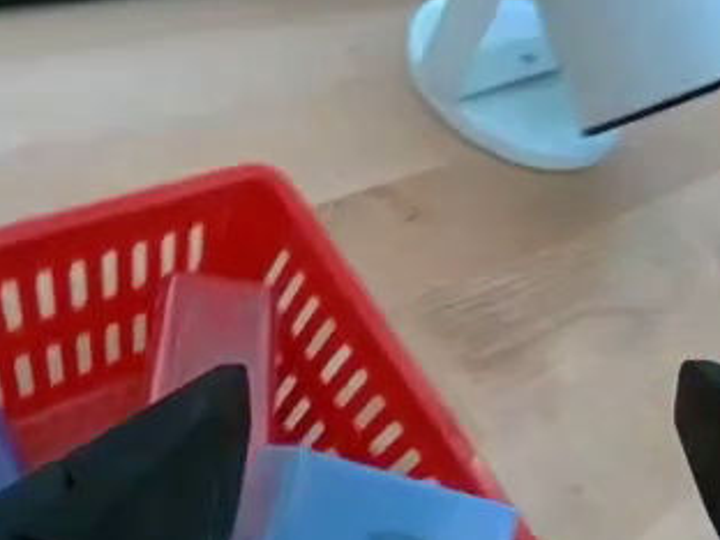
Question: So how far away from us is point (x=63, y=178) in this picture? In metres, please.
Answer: 0.227 metres.

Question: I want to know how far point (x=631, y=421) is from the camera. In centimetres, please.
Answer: Depth: 23.9 centimetres.

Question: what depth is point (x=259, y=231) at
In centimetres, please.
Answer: Around 17.5 centimetres.

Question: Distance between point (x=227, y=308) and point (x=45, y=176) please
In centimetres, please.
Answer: 9.8 centimetres

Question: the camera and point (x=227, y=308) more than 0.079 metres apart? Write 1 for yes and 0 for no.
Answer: 1

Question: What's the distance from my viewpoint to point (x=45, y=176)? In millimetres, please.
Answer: I'd estimate 226 millimetres.

